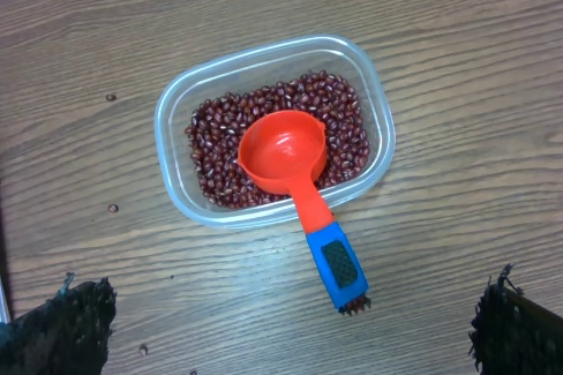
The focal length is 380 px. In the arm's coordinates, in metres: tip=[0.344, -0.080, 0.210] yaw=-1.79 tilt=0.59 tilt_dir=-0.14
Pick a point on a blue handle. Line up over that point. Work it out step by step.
Blue handle: pixel (342, 272)
Going straight down, the gripper lands at: (310, 260)
Error right in the image ≈ 0.017 m
Error up in the image ≈ -0.006 m
Image right, in the arm's axes = (cos(yaw), sin(yaw)) = (cos(-1.79), sin(-1.79)) = (-0.217, -0.976)
Image up, in the arm's axes = (-sin(yaw), cos(yaw)) = (0.976, -0.217)
Move = error right · image right + error up · image up = 0.017 · (-0.217, -0.976) + (-0.006) · (0.976, -0.217) = (-0.010, -0.015) m
Goal = tip + move = (0.344, -0.080) + (-0.010, -0.015) = (0.334, -0.095) m
Length of the move = √((-0.010)² + (-0.015)²) = 0.018 m
Lined up before the move (within 0.02 m)? 0.018 < 0.02, so yes
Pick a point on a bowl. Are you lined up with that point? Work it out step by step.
Bowl: pixel (272, 62)
Going straight down, the gripper lands at: (310, 260)
Error right in the image ≈ -0.029 m
Error up in the image ≈ 0.135 m
Image right, in the arm's axes = (cos(yaw), sin(yaw)) = (cos(-1.79), sin(-1.79)) = (-0.217, -0.976)
Image up, in the arm's axes = (-sin(yaw), cos(yaw)) = (0.976, -0.217)
Move = error right · image right + error up · image up = -0.029 · (-0.217, -0.976) + 0.135 · (0.976, -0.217) = (0.138, -0.001) m
Goal = tip + move = (0.344, -0.080) + (0.138, -0.001) = (0.482, -0.081) m
Length of the move = √(0.138² + (-0.001)²) = 0.138 m
Lined up (within 0.02 m)? 0.138 ≥ 0.02, so no
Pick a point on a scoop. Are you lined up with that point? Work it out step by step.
Scoop: pixel (283, 140)
Going straight down, the gripper lands at: (310, 260)
Error right in the image ≈ -0.024 m
Error up in the image ≈ 0.085 m
Image right, in the arm's axes = (cos(yaw), sin(yaw)) = (cos(-1.79), sin(-1.79)) = (-0.217, -0.976)
Image up, in the arm's axes = (-sin(yaw), cos(yaw)) = (0.976, -0.217)
Move = error right · image right + error up · image up = -0.024 · (-0.217, -0.976) + 0.085 · (0.976, -0.217) = (0.088, 0.005) m
Goal = tip + move = (0.344, -0.080) + (0.088, 0.005) = (0.432, -0.075) m
Length of the move = √(0.088² + 0.005²) = 0.088 m
Lined up (within 0.02 m)? 0.088 ≥ 0.02, so no
